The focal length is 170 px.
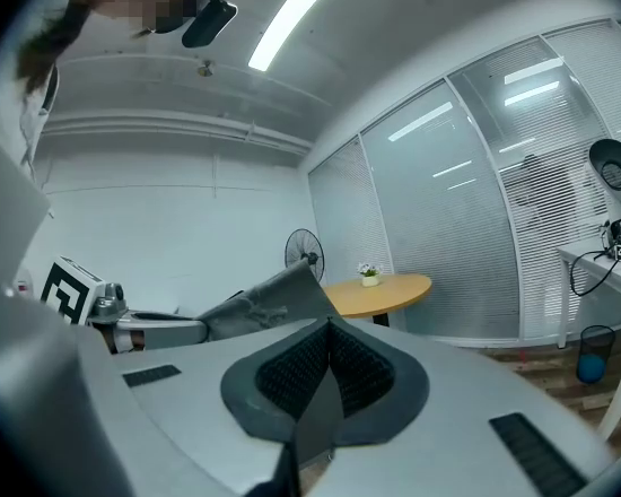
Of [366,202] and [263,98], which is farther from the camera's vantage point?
[263,98]

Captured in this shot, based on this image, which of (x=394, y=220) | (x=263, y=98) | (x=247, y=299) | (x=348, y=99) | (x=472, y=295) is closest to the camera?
(x=247, y=299)

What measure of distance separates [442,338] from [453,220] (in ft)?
3.563

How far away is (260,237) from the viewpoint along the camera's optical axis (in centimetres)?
229.0

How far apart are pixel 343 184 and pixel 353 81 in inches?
57.37

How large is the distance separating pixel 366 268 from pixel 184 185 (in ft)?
7.581

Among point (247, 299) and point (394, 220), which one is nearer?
point (247, 299)

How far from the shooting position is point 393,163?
1436 millimetres

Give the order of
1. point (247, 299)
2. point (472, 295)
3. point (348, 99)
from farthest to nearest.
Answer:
point (348, 99) > point (472, 295) > point (247, 299)

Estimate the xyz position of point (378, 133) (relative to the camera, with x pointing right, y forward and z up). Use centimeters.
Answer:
(71.9, 150.1, 123.6)

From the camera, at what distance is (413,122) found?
3.862 ft

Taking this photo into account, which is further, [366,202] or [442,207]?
[366,202]

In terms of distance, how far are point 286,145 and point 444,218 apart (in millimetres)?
2275

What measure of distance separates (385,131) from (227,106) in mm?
2355

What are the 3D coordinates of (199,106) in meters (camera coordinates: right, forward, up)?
(-1.710, 1.811, 2.018)

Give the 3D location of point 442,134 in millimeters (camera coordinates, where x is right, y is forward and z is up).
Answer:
(1107, 1007, 959)

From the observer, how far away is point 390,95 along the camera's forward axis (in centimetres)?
128.7

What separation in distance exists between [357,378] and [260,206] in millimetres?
2474

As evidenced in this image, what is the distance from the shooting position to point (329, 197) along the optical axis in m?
2.258

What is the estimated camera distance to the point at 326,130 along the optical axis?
6.979ft

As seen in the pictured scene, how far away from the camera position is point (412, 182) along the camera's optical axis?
1318 millimetres

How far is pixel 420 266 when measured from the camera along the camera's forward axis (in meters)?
1.367

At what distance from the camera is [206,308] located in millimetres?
1843
